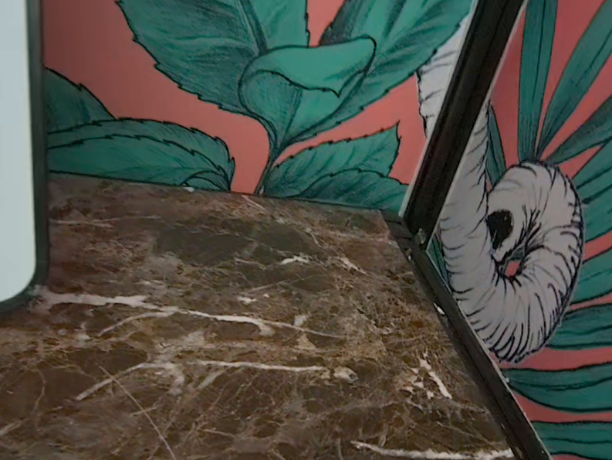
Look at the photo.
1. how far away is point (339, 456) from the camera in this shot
Looking through the camera, point (339, 456) is about 306 mm away.
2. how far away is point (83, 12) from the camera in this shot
Looking through the camera, point (83, 12) is about 473 mm away.
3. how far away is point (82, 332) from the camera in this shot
Looking through the camera, point (82, 332) is about 352 mm away.
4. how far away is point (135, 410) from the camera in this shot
Looking through the camera, point (135, 410) is about 309 mm away.
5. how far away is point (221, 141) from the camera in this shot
Looking through the camera, point (221, 141) is about 542 mm away.
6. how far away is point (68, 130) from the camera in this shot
Looking through the camera, point (68, 130) is about 509 mm away.
